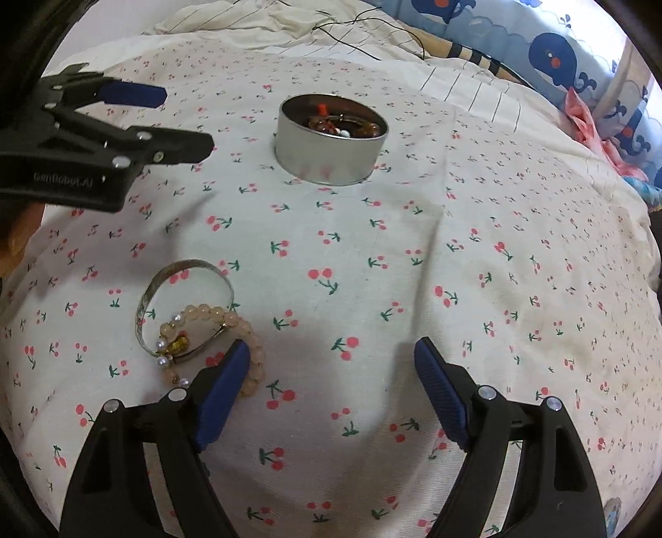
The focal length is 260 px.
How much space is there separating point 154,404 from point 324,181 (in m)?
0.193

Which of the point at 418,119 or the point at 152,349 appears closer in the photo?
the point at 152,349

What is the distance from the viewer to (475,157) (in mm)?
256

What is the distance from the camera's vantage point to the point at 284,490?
7.9 centimetres

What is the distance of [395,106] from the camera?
29.9 cm

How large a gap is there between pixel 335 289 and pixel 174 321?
3.64 inches

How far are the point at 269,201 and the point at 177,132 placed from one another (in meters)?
0.087

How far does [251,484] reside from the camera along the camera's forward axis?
7.8 centimetres

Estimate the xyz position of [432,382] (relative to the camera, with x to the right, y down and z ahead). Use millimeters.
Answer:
(40, 41, 89)

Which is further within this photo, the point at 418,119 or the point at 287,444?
the point at 418,119

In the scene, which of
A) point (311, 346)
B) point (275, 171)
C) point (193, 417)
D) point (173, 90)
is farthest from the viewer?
point (173, 90)

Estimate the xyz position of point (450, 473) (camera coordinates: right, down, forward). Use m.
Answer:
(0.059, 0.097, 0.088)

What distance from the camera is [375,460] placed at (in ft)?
0.298

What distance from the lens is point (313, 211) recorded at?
0.169 m

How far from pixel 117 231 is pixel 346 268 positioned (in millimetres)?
181

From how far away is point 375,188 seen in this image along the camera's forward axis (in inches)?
7.80

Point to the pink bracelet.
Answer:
(232, 326)

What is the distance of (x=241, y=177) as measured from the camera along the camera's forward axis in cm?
18.0
